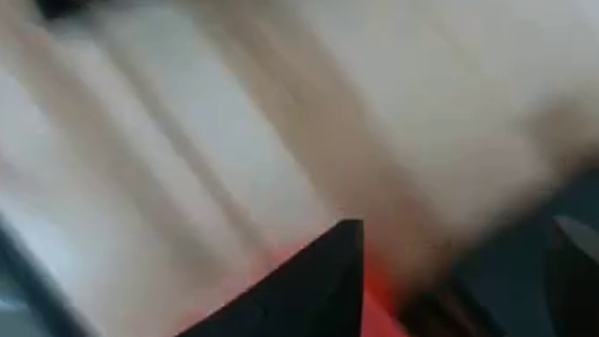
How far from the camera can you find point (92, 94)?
29.5 cm

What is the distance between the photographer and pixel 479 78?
9.49 inches

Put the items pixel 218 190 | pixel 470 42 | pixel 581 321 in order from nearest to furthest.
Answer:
1. pixel 581 321
2. pixel 470 42
3. pixel 218 190

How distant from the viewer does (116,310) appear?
12.71 inches

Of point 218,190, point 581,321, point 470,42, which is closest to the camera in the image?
point 581,321

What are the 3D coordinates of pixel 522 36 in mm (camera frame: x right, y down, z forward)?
(94, -55, 232)

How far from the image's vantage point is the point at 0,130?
1.032 feet

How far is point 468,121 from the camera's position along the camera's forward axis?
0.247 m

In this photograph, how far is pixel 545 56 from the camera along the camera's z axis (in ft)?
0.757

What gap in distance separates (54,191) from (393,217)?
0.560 ft

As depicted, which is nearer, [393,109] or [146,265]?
[393,109]

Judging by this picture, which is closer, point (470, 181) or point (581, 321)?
point (581, 321)

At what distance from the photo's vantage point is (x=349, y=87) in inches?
10.18

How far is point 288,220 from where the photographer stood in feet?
0.928

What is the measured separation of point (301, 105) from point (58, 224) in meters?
0.144

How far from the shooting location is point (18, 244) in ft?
1.077

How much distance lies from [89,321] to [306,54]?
184 mm

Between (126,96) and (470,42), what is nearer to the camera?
(470,42)

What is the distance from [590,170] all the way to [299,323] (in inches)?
8.31

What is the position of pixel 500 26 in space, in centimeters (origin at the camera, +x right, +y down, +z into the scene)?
(8.5, -6.0, 23.3)

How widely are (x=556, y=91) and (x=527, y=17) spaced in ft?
0.110

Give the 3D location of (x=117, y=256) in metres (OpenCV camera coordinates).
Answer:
(-0.089, 0.044, 0.314)

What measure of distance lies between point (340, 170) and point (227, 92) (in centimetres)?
6.3
